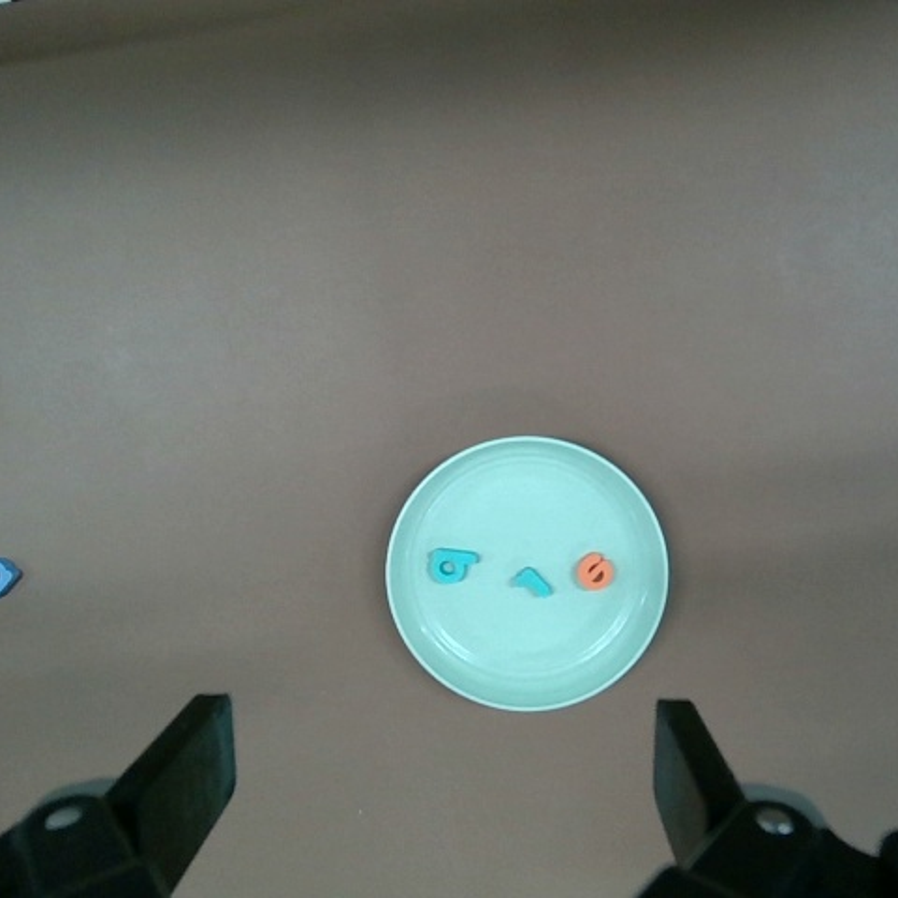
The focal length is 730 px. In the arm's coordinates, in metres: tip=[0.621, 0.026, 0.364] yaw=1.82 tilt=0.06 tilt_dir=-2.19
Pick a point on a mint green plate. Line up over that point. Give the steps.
Mint green plate: pixel (537, 504)
Spot straight below the gripper: (498, 499)
Offset right in the image: about 0.028 m
Offset up in the image: about -0.003 m
Image right, in the arm's axes = (cos(yaw), sin(yaw)) = (cos(1.82), sin(1.82)) = (-0.247, 0.969)
Image up, in the arm's axes = (-sin(yaw), cos(yaw)) = (-0.969, -0.247)
Move = offset right * image right + offset up * image up = 0.028 * (-0.247, 0.969) + (-0.003) * (-0.969, -0.247) = (-0.004, 0.028) m
Target = tip + move = (0.621, 0.026) + (-0.004, 0.028) = (0.617, 0.054) m
Length of the move = sqrt((-0.004)^2 + 0.028^2) = 0.028 m
Already lined up (within 0.02 m)? 0.028 >= 0.02, so no
